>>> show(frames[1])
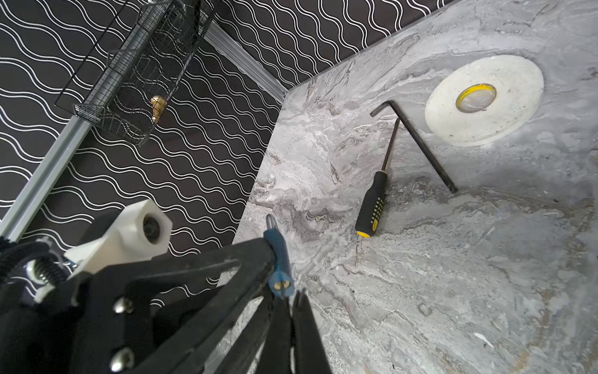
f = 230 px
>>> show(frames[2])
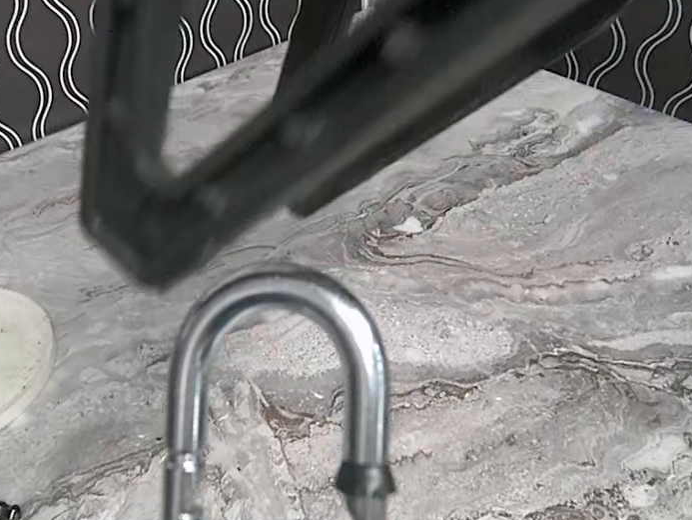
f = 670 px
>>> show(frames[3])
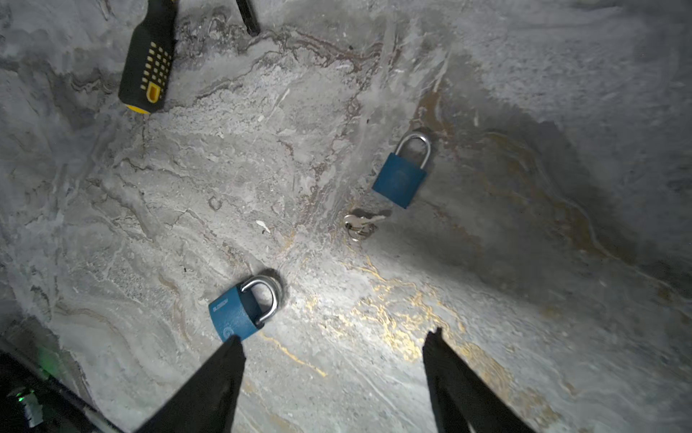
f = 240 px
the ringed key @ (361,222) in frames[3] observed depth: 0.165 meters.
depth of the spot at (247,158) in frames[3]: 0.194 meters.
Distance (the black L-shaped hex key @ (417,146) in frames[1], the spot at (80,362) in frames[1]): 0.376 meters.
